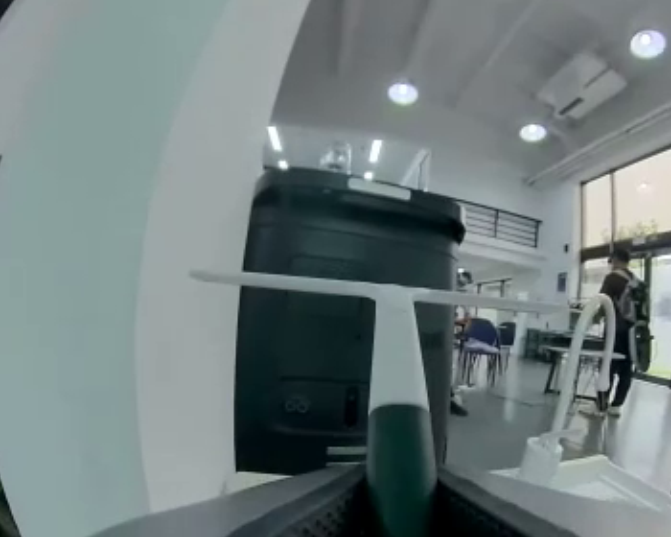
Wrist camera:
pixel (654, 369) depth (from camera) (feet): 8.8
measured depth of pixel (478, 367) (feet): 10.6
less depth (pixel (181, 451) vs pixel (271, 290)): pixel (181, 451)
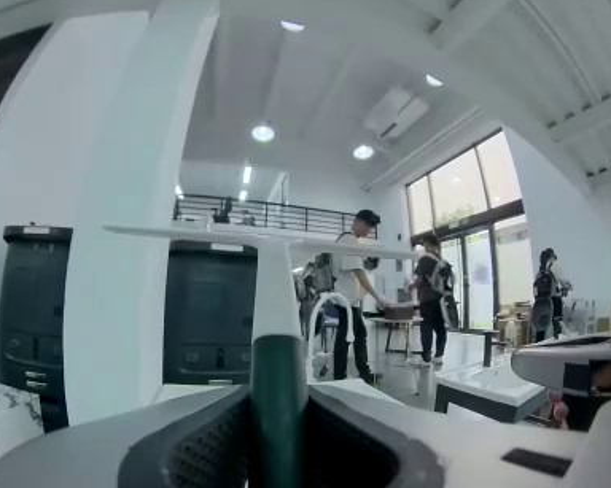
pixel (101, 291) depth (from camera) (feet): 1.4
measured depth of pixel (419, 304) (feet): 9.0
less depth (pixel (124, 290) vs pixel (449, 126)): pixel (124, 290)
